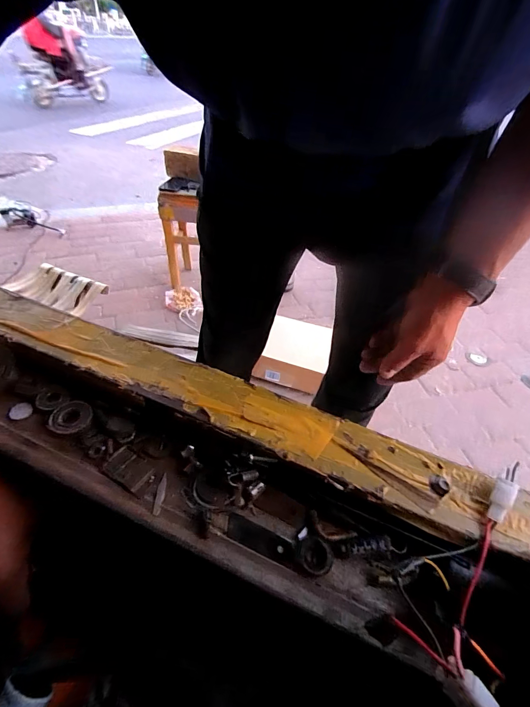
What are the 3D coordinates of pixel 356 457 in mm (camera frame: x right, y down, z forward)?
(72, 82, 263)

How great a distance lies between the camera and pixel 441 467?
10.34 inches

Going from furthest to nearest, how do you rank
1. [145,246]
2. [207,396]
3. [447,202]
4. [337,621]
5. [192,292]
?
[145,246], [192,292], [447,202], [207,396], [337,621]

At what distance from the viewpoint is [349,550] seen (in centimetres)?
24.4

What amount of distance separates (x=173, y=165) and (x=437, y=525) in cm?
145.6

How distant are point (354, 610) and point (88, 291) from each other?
1132 mm

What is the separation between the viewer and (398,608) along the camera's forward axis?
0.23 m

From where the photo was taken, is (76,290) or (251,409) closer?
(251,409)

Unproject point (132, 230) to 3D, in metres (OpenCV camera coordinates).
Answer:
(-0.761, -0.707, 1.927)

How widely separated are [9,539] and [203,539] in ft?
0.60

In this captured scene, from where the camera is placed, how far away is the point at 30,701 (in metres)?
0.25

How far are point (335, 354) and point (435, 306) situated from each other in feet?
0.81

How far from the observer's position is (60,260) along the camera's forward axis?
1.66 m

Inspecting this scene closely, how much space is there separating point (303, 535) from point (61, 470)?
0.670 ft

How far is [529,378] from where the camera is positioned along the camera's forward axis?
4.063 feet

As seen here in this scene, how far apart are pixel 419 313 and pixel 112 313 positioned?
1.27 m

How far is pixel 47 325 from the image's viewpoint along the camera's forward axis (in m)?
0.33

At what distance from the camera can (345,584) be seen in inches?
9.41

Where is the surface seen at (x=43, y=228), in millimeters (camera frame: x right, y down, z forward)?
(-1191, -672, 1800)

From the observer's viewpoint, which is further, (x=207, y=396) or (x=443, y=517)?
(x=207, y=396)

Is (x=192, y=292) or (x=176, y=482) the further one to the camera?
(x=192, y=292)

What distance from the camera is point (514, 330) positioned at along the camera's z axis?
1.45 meters

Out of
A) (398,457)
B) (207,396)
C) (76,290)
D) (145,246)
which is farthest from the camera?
(145,246)
